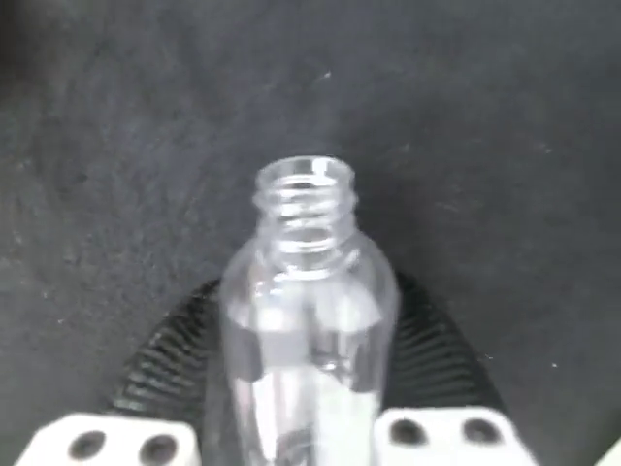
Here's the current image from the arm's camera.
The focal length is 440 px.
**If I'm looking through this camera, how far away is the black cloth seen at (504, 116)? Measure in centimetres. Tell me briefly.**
Estimated at 9.4 cm.

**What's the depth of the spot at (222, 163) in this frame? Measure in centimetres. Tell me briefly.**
Estimated at 10.9 cm.

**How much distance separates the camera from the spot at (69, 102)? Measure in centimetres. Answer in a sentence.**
The camera is 10.7 cm from the spot at (69, 102).

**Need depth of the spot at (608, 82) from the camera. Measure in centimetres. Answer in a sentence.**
That's 8.8 cm.

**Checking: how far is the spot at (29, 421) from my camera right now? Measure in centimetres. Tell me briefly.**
Roughly 18.4 cm from the viewpoint.

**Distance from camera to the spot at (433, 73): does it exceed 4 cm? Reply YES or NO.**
YES.

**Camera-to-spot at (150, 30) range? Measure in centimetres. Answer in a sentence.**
I'd say 9.6 cm.

